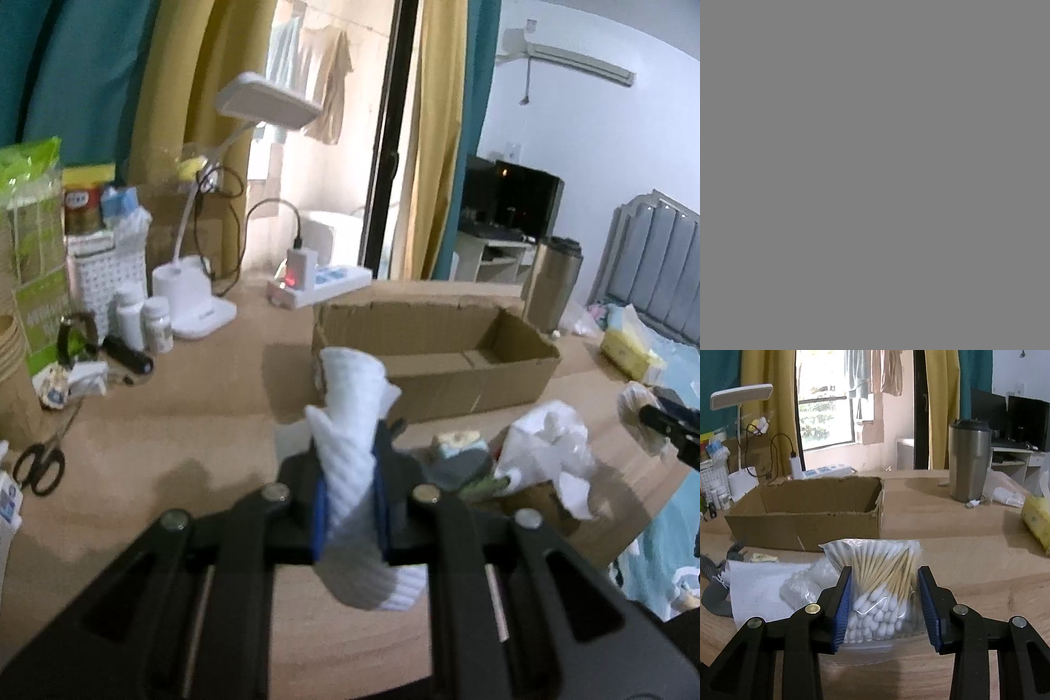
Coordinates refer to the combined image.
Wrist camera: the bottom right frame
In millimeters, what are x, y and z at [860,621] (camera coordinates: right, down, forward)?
(-8, 55, 106)

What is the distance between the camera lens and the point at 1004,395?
1400 mm

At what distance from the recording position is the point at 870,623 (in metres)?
0.105

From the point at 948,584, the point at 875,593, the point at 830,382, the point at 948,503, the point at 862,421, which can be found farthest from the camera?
the point at 862,421

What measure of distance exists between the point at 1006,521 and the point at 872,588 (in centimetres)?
31.6

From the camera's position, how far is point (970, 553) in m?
0.256

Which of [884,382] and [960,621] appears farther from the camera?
[884,382]

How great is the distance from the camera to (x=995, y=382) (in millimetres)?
1416

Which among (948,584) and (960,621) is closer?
(960,621)

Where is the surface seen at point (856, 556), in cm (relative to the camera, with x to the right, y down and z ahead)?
(-1.2, 2.0, 12.7)

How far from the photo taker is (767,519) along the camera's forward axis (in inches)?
9.88

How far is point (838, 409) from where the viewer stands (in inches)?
85.73

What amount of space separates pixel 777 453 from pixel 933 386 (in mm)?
795

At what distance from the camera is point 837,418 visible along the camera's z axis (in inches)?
88.44

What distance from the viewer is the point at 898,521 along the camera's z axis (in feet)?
1.128

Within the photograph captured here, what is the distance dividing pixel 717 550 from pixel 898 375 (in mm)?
1759

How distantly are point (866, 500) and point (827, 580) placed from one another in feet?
0.764
